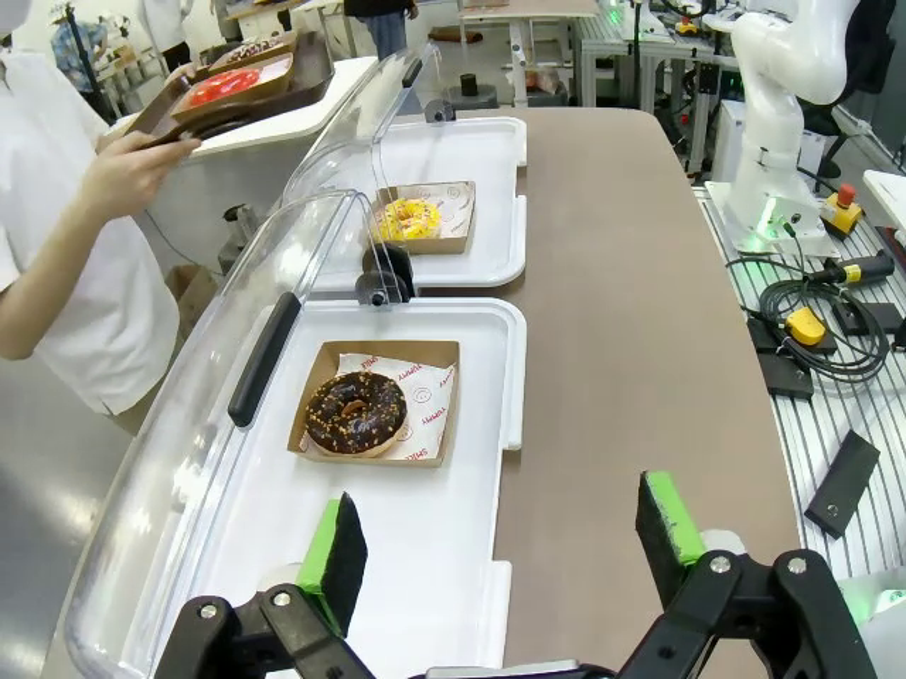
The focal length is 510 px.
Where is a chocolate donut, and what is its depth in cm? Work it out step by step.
Pixel: (357, 410)
Endpoints: (306, 414), (405, 414)
Span in pixels = 405 - 306 = 99 px
Actual span ≈ 9.0 cm
Depth = focal length × actual span / span in pixels = 510 × 9.0 / 99 = 46.4 cm
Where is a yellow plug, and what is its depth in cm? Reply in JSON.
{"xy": [803, 324], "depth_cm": 63.2}
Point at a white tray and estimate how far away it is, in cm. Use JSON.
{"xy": [432, 607], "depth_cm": 35.3}
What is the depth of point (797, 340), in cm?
63.3
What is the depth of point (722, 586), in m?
0.080
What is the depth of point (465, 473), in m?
0.429
